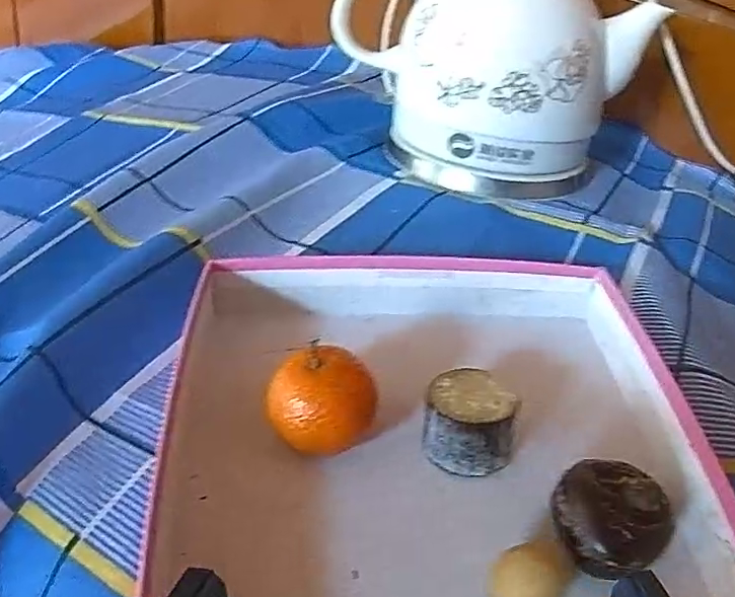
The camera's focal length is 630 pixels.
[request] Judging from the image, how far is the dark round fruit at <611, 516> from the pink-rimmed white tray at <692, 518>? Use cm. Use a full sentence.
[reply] As the crow flies, the dark round fruit at <611, 516> to the pink-rimmed white tray at <692, 518> is 4.6 cm.
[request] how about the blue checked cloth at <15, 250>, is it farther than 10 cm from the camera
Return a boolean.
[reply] true
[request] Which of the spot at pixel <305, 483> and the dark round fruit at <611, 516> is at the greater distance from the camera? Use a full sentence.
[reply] Out of the spot at pixel <305, 483> and the dark round fruit at <611, 516>, the one further from the camera is the spot at pixel <305, 483>.
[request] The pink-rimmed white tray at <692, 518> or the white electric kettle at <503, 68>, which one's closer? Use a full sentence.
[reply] Comparing how far the white electric kettle at <503, 68> and the pink-rimmed white tray at <692, 518> are from the camera, the nearer is the pink-rimmed white tray.
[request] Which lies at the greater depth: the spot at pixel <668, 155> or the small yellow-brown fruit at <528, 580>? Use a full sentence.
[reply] As for the spot at pixel <668, 155> and the small yellow-brown fruit at <528, 580>, the farther away is the spot at pixel <668, 155>.
